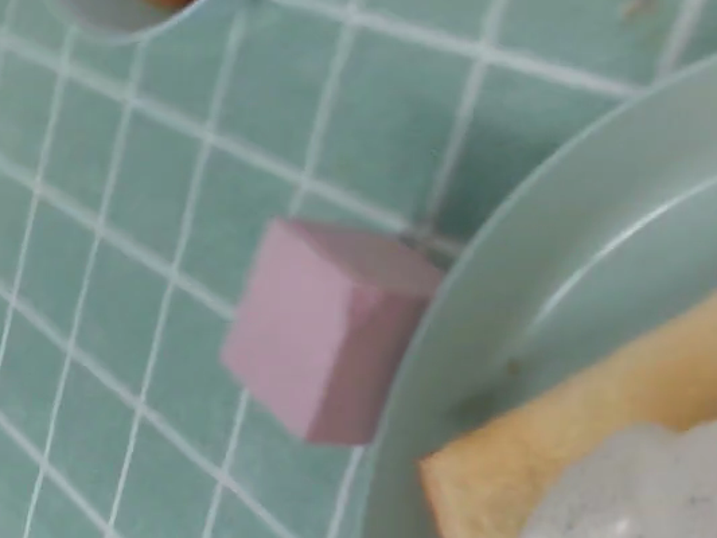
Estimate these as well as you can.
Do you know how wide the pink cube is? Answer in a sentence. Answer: I'd estimate 1.4 inches.
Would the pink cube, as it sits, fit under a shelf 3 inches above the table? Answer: Yes
